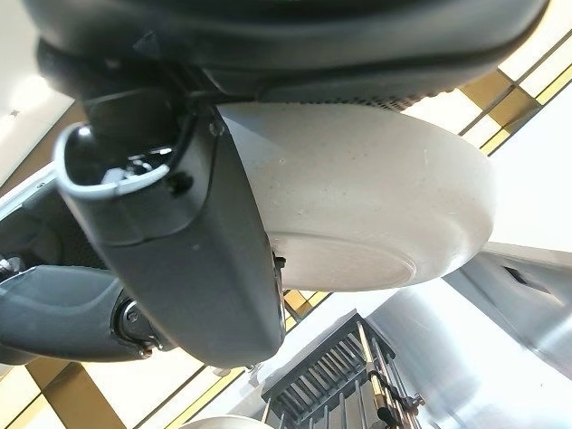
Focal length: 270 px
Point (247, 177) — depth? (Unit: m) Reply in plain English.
I'd say 0.079m.
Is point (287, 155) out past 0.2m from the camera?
no
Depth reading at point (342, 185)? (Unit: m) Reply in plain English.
Roughly 0.082m from the viewpoint.
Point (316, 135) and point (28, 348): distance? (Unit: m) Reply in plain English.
I get 0.154m.
